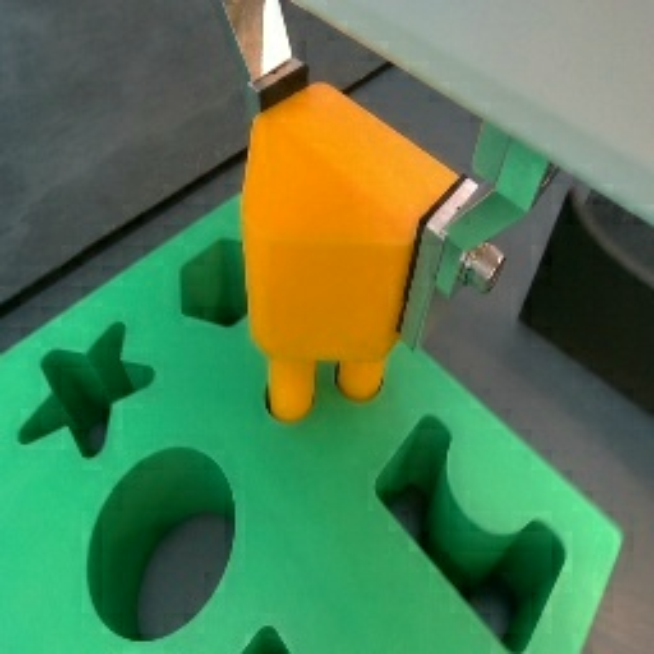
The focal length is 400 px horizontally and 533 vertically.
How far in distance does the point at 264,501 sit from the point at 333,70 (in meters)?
0.365

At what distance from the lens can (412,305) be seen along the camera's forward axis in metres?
0.123

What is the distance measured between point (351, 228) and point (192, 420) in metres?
0.098

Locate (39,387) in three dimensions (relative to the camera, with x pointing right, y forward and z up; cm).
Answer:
(-12.5, 17.8, -1.9)

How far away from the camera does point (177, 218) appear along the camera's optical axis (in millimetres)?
314

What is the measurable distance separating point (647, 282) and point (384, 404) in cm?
14.2

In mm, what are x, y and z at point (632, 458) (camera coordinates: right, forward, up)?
(166, 210, -51)

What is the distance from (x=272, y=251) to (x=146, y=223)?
0.781 feet

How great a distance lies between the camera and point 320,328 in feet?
0.427

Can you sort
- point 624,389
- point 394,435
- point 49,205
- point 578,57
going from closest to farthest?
1. point 578,57
2. point 394,435
3. point 624,389
4. point 49,205

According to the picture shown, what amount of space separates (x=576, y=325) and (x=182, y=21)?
339mm

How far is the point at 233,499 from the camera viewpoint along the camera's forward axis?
0.502 ft

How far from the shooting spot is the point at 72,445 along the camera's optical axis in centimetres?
16.3

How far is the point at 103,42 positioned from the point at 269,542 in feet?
0.997

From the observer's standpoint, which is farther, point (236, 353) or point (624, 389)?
point (624, 389)

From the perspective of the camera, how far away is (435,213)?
0.111 metres

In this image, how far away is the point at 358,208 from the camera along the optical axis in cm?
11.2

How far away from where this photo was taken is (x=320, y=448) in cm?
16.1

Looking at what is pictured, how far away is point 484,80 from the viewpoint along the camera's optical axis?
0.069m

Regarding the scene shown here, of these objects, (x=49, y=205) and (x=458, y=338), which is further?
(x=49, y=205)

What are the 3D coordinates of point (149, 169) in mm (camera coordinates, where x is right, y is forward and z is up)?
(-135, 315, 95)

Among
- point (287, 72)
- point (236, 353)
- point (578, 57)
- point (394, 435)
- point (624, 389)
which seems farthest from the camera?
point (624, 389)

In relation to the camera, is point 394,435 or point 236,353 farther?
point 236,353
